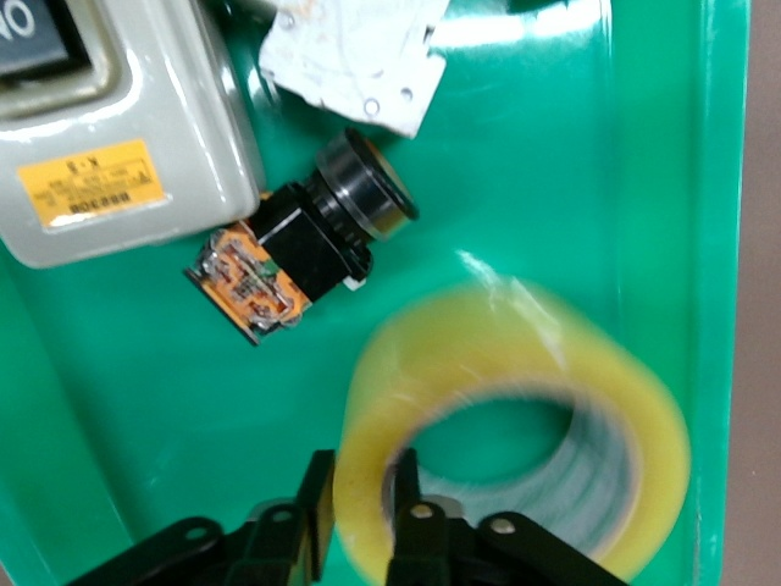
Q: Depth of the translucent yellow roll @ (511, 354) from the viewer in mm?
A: 128 mm, roughly.
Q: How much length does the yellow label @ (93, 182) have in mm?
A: I'd guess 29 mm.
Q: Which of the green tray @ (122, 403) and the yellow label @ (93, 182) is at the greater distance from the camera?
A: It would be the green tray.
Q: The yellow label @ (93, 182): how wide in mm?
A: About 14 mm.
